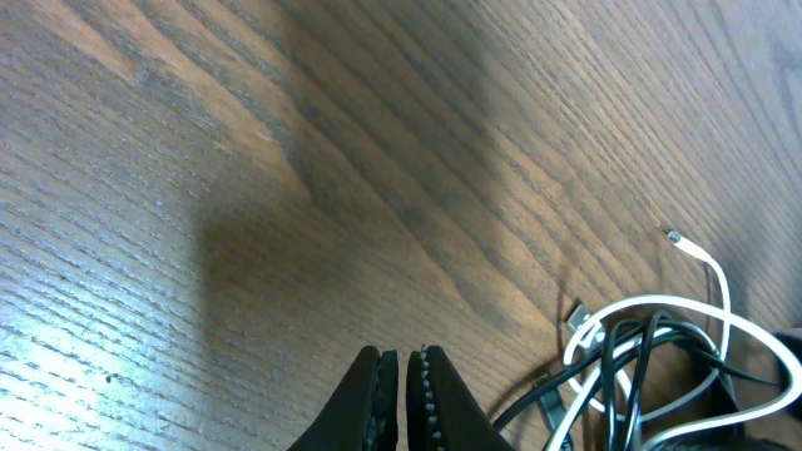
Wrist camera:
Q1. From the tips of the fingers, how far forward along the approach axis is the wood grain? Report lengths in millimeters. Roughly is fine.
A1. 63

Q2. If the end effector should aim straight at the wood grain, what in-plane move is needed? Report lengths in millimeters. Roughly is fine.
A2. 30 to the left and 25 up

